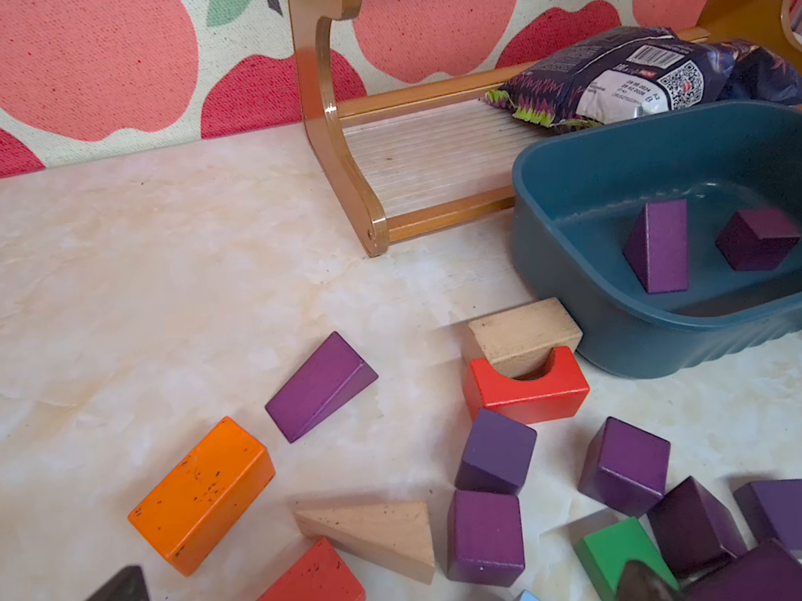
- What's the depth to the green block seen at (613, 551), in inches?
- Approx. 8.1 in.
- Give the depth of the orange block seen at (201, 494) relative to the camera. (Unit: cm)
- Approx. 20.9 cm.
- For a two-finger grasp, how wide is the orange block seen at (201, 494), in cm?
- Approx. 3.7 cm.
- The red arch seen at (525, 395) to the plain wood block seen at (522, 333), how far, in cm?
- Approx. 3.9 cm.
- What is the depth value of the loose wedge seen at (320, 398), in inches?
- Approx. 10.2 in.
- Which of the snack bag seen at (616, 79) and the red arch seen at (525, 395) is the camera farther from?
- The snack bag.
